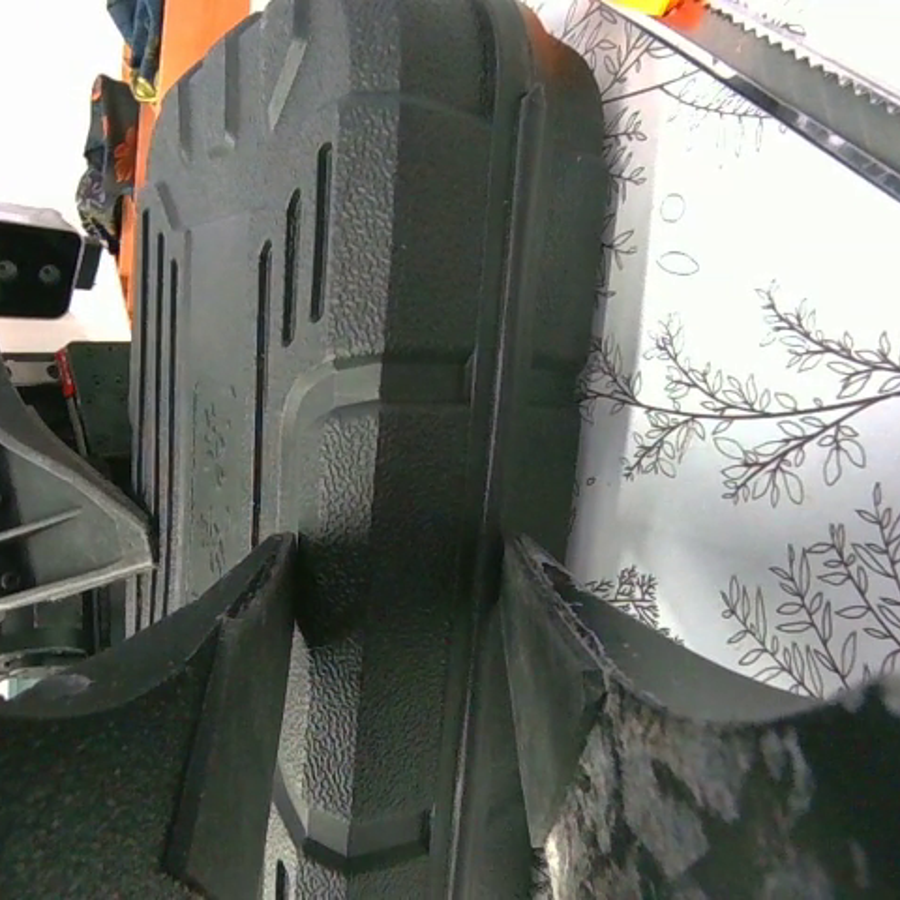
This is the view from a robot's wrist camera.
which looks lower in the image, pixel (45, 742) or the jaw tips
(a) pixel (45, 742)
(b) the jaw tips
a
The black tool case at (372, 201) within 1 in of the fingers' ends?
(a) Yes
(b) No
b
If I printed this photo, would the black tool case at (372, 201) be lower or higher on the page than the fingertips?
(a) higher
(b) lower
a
